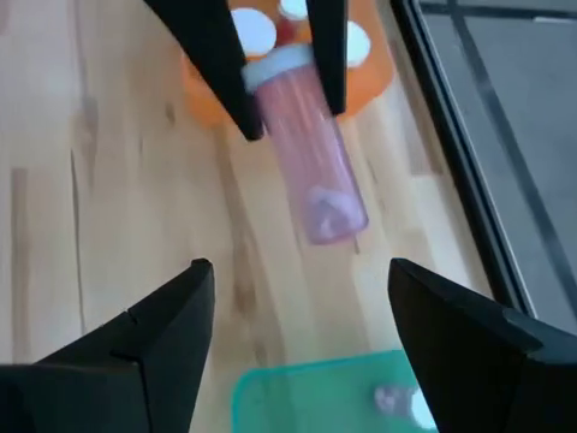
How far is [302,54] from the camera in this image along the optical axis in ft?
0.38

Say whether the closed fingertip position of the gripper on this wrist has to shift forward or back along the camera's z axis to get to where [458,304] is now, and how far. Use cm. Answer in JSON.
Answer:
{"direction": "back", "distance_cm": 3.2}

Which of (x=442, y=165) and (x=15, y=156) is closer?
(x=15, y=156)

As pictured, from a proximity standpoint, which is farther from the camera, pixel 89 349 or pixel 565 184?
pixel 565 184

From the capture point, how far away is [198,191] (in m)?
0.33

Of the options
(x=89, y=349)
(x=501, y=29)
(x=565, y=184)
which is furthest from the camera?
(x=501, y=29)

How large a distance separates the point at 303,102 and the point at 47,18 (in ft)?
1.15

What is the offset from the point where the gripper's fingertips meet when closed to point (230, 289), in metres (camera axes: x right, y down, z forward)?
(-0.053, 0.040, 0.202)

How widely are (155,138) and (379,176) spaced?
8.34 inches

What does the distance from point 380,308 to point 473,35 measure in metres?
1.86

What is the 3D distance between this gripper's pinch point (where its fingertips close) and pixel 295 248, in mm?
228

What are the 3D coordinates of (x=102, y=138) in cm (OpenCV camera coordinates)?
(-15.6, -6.5, 32.2)

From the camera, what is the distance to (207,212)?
0.33 meters

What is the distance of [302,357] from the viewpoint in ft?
1.02

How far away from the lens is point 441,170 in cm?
40.8

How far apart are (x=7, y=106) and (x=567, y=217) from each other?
1875mm

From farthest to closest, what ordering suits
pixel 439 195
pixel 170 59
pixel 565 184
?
pixel 565 184
pixel 439 195
pixel 170 59

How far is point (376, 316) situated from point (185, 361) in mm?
282

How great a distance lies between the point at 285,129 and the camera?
121mm

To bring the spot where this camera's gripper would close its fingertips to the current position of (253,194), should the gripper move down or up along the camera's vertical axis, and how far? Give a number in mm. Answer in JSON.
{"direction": "up", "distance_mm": 37}

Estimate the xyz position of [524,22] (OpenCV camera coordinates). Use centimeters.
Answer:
(114.8, -94.4, 191.7)

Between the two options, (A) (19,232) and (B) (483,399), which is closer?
(B) (483,399)

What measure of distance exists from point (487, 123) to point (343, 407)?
1.64 meters

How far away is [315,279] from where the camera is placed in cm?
33.4

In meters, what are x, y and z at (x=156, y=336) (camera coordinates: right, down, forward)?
(-0.022, 0.020, 0.065)

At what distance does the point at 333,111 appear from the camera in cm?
12.1

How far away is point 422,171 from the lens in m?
0.40
